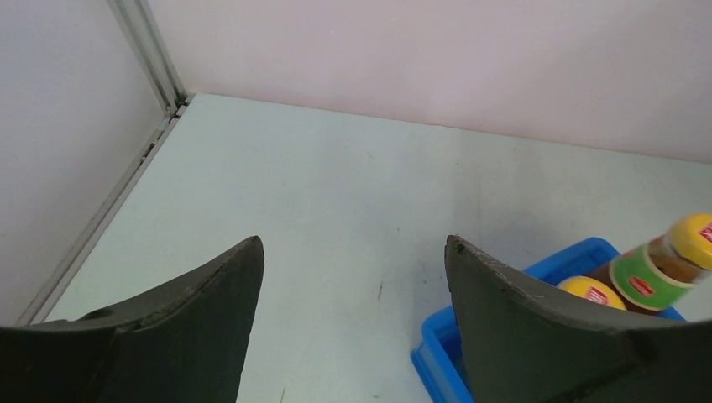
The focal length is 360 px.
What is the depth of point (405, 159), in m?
0.491
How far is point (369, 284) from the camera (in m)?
0.383
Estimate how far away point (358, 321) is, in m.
0.360
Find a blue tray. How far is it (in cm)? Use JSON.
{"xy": [436, 357], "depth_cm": 26.2}
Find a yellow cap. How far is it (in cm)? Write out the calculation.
Pixel: (690, 231)
Opposite edges: (690, 215), (690, 260)
Apparent size = 260 - 215 = 45 px
Actual size ≈ 2.6 cm
Distance = focal length * actual size / apparent size = 360 * 2.6 / 45 = 20.8 cm
